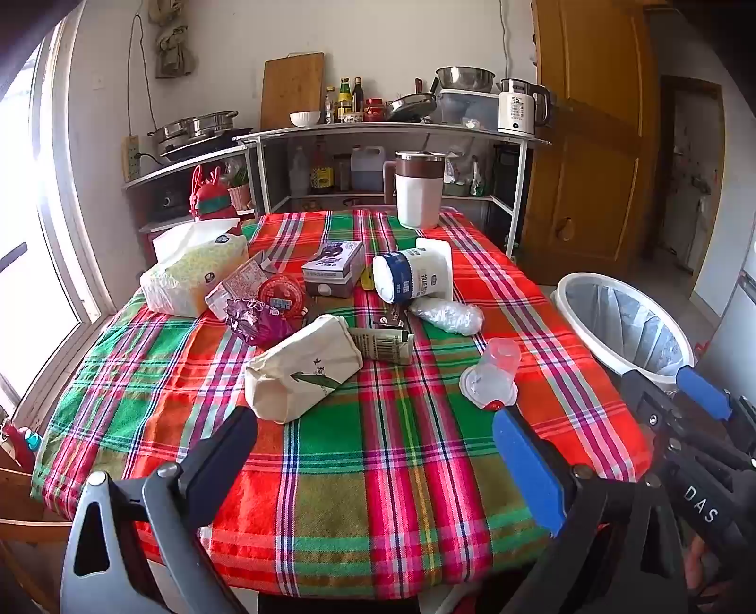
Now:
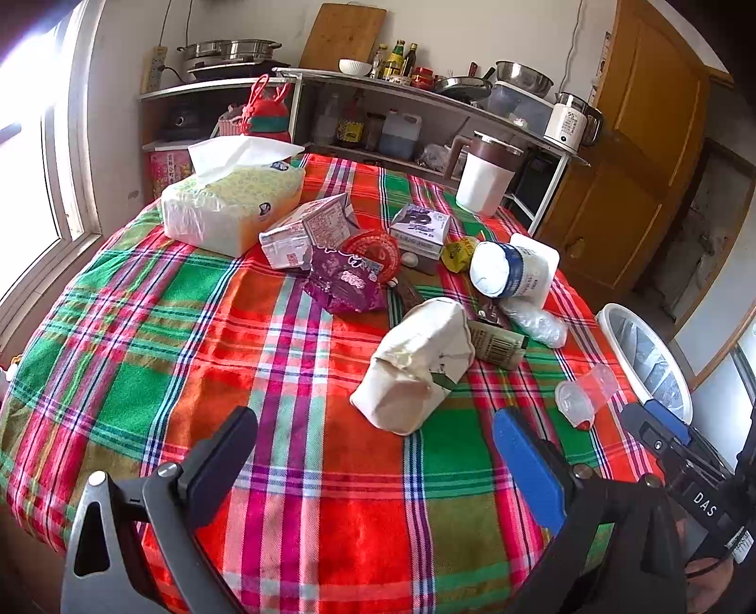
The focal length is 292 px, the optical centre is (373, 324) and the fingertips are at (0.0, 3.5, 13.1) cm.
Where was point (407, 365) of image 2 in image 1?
[261, 368]
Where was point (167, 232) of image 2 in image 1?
[150, 307]
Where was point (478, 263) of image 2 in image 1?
[376, 276]
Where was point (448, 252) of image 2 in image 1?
[367, 274]
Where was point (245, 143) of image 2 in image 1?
[191, 229]
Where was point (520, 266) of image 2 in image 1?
[406, 268]
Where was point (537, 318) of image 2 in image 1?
[443, 311]
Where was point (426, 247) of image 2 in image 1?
[331, 276]
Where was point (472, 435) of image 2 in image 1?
[352, 423]
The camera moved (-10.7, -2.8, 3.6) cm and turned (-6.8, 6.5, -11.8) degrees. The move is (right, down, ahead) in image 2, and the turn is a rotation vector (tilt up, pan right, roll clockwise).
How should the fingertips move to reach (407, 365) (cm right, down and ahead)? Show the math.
Same point in image 1: (261, 368)
Lens distortion: small
Corrected for the turn = (261, 368) rotated by (6.8, -6.5, 11.8) degrees = (219, 306)
Disparity in x = 219 - 407 = -188 px
Pixels from centre = 219 - 373 = -154 px
Depth = (focal length · move right - pixels from centre · move ahead) / disparity = (292 · (-10.7) - (-154) · 3.6) / (-188) = (-3124.4 - (-554.4)) / (-188) = -2570 / (-188) = 13.7 cm
Right of the camera = (x - centre x) · depth / focal length = (407 - 373) · 13.7 / 292 = 1.6 cm
Down from the camera = (y - centre y) · depth / focal length = (365 - 324) · 13.7 / 292 = 1.9 cm
From the fingertips = (right, down, depth) - fingertips = (1.6, 1.9, 13.7) - (0.0, 3.5, 13.1) = (1.6, -1.6, 0.6) cm
Between the fingers? maybe
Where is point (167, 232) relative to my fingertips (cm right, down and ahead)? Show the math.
Same point in image 1: (150, 307)
Lens distortion: too large to triangulate
Estimated depth ≈ 21.7 cm
Right of the camera ≈ -19.7 cm
Down from the camera ≈ -8.9 cm
From the fingertips = (right, down, depth) - fingertips = (-19.7, -8.9, 21.7) - (0.0, 3.5, 13.1) = (-19.7, -12.4, 8.6) cm
Between the fingers? no
